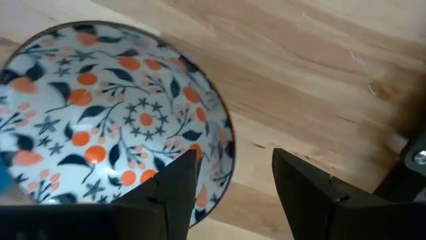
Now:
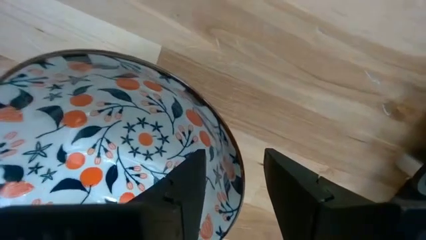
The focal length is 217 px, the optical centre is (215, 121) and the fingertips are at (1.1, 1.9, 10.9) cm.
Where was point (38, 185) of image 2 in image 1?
[47, 157]
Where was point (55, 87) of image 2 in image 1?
[64, 62]
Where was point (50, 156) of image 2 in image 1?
[58, 131]
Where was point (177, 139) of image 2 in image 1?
[175, 118]
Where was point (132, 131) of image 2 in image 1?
[133, 111]
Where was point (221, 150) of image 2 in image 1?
[215, 126]
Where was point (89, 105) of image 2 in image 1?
[94, 85]
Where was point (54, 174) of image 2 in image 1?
[62, 148]
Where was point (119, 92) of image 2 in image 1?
[121, 72]
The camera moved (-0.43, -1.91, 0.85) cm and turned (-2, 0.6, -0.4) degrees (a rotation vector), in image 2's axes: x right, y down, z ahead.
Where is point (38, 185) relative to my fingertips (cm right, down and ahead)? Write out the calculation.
In image 1: (47, 157)
Lens distortion: small
With the camera's turn undone = (47, 157) rotated by (2, -0.6, 0.4) degrees = (44, 148)
Parallax in y = 148 − 185 = -37 px
Pixels from centre = 148 − 121 = 27 px
Depth = (focal length × move down − pixels from centre × move ahead) ÷ parallax = (217 × (-1.91) − 27 × 0.85) ÷ (-37) = (-414.47 − 22.95) ÷ (-37) = -437.42 ÷ (-37) = 11.8 cm
Right of the camera = (x − centre x) × depth ÷ focal length = (38 − 215) × 11.8 ÷ 217 = -9.6 cm
Down from the camera = (y − centre y) × depth ÷ focal length = (185 − 121) × 11.8 ÷ 217 = 3.5 cm
From the fingertips = (right, down, depth) − fingertips = (-9.6, 3.5, 11.8) − (1.1, 1.9, 10.9) = (-10.7, 1.6, 0.9) cm
Between the fingers? no
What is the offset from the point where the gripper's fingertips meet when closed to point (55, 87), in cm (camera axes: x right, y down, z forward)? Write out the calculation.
In image 1: (64, 62)
Lens distortion: small
With the camera's turn undone = (64, 62) rotated by (2, -0.6, 0.4) degrees = (59, 52)
Parallax in y = 52 − 87 = -35 px
Pixels from centre = 52 − 121 = -69 px
Depth = (focal length × move down − pixels from centre × move ahead) ÷ parallax = (217 × (-1.91) − (-69) × 0.85) ÷ (-35) = (-414.47 − (-58.65)) ÷ (-35) = -355.82 ÷ (-35) = 10.2 cm
Right of the camera = (x − centre x) × depth ÷ focal length = (55 − 215) × 10.2 ÷ 217 = -7.5 cm
Down from the camera = (y − centre y) × depth ÷ focal length = (87 − 121) × 10.2 ÷ 217 = -1.6 cm
From the fingertips = (right, down, depth) − fingertips = (-7.5, -1.6, 10.2) − (1.1, 1.9, 10.9) = (-8.6, -3.5, -0.7) cm
Between the fingers? no
